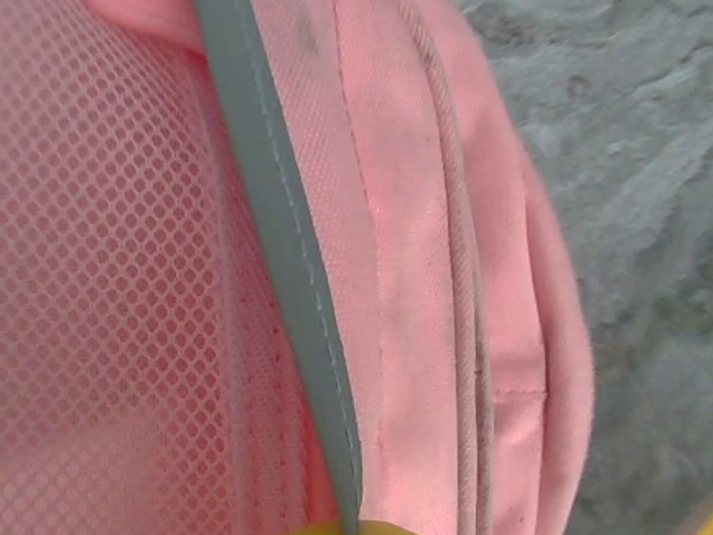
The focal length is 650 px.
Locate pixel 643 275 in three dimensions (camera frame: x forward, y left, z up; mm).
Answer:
(334, -147, -4)

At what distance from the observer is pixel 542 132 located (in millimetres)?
312

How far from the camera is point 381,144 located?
0.460 feet

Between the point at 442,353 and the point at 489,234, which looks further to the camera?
the point at 489,234

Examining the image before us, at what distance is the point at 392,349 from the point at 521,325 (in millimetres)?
54

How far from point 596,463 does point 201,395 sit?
0.854 feet

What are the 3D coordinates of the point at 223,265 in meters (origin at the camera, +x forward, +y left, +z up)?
(0.104, 0.022, 0.000)

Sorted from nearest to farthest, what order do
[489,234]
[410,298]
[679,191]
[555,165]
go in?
[410,298] < [489,234] < [555,165] < [679,191]

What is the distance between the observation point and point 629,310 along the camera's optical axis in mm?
327

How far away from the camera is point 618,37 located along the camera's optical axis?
0.342 metres

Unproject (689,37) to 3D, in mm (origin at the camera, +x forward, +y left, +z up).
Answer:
(368, -183, 127)

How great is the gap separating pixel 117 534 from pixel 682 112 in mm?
362

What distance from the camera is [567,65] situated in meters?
0.324

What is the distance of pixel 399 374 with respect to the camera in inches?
5.29

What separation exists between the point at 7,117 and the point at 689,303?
0.342 meters

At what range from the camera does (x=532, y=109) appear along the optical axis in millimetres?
310

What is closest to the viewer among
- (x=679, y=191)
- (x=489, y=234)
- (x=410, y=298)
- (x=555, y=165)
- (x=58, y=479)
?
(x=58, y=479)

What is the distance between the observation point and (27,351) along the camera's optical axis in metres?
0.095

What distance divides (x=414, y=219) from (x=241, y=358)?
5.5 centimetres

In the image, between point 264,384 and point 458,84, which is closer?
point 264,384

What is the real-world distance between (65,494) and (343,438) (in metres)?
0.045

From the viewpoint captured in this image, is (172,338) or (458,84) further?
(458,84)

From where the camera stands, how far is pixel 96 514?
0.309 ft
